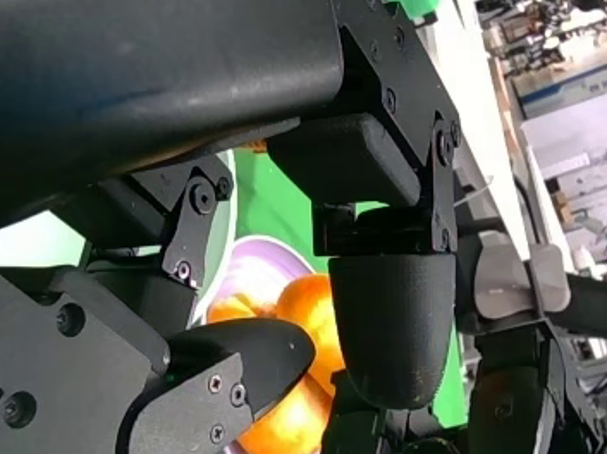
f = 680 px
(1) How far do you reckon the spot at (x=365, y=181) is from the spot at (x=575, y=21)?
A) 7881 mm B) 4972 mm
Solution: B
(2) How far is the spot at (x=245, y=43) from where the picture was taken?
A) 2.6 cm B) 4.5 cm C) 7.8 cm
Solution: C
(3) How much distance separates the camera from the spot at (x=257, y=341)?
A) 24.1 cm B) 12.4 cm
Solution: B
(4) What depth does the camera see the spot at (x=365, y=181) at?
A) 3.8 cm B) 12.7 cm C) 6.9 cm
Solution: B
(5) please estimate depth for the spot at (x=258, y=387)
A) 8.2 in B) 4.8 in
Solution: B
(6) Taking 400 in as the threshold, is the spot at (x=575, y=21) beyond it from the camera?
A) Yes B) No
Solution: B
